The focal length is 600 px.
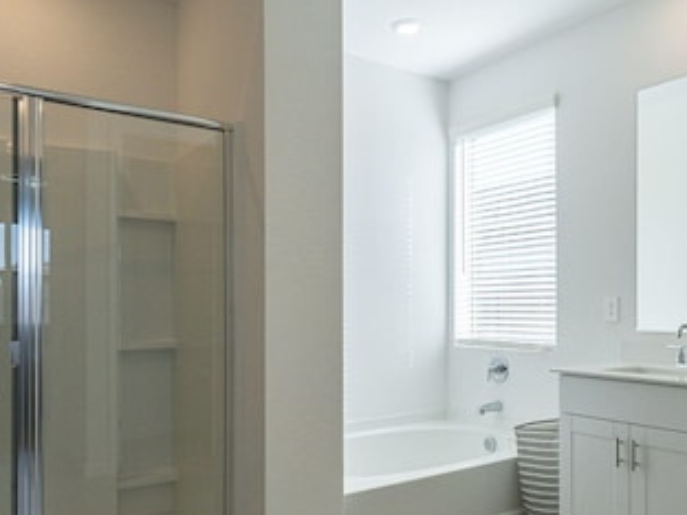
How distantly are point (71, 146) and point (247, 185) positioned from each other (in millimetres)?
710

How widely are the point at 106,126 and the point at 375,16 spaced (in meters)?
1.42

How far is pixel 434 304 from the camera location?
3.89m

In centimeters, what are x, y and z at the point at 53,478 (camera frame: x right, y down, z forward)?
(-111, 87, 248)

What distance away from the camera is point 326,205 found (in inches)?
94.4

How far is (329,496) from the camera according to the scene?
7.54 feet

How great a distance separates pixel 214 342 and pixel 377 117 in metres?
1.82

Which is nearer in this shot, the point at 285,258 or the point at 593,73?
the point at 285,258

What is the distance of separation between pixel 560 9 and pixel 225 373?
2.33m

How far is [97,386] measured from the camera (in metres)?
2.65

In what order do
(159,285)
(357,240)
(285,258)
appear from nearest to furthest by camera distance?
1. (285,258)
2. (159,285)
3. (357,240)

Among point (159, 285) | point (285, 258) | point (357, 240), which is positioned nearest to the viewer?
point (285, 258)

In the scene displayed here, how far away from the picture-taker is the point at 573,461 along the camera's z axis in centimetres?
243

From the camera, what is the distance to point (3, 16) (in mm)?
2953

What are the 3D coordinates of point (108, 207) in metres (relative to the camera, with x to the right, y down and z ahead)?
(-0.95, -0.19, 2.72)

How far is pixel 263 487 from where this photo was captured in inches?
86.3

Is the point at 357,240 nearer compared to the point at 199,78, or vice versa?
the point at 199,78

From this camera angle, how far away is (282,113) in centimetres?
234

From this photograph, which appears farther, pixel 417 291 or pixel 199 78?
pixel 417 291

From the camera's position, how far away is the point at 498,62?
3.61 metres

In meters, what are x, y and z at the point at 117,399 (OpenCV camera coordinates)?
(-0.93, 0.61, 2.68)

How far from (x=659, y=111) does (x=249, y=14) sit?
1.84 metres

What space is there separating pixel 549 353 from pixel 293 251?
166 cm
